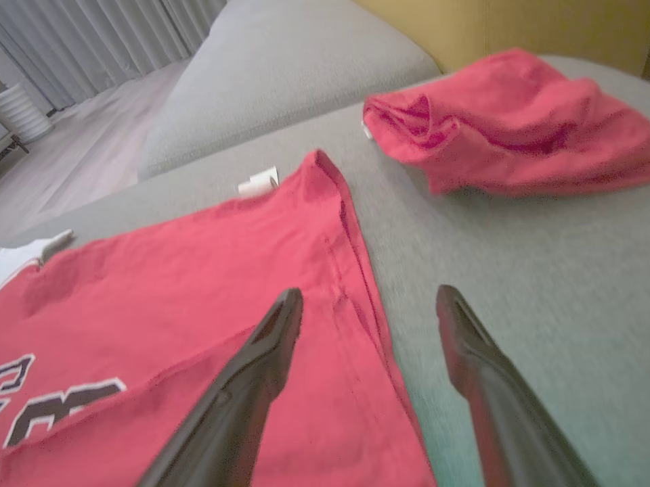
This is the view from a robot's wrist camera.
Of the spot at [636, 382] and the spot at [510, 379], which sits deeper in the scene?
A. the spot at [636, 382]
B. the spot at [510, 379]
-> A
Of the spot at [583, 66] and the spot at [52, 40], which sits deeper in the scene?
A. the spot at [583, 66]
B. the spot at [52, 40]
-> B
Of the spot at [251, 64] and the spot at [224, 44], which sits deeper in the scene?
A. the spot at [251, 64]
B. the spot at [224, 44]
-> B
